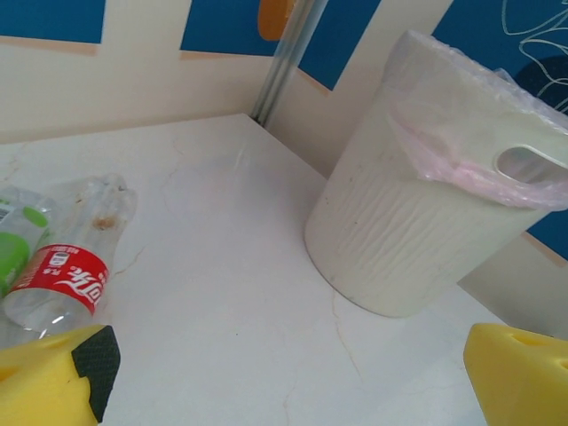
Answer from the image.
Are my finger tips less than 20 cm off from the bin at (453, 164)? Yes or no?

No.

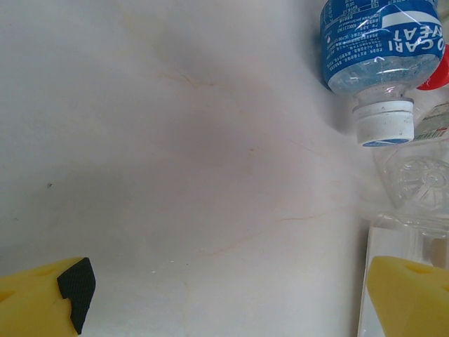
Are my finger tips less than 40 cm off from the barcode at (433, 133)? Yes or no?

Yes.

